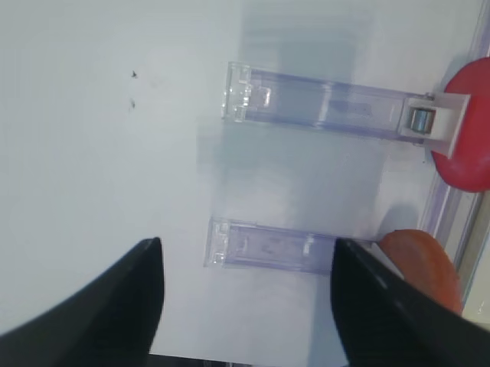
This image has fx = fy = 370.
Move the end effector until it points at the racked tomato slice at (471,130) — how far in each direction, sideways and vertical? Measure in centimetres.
13 cm to the right, 1 cm up

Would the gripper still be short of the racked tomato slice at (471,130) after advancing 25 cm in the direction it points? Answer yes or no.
No

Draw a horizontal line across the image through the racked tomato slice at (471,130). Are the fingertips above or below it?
Below

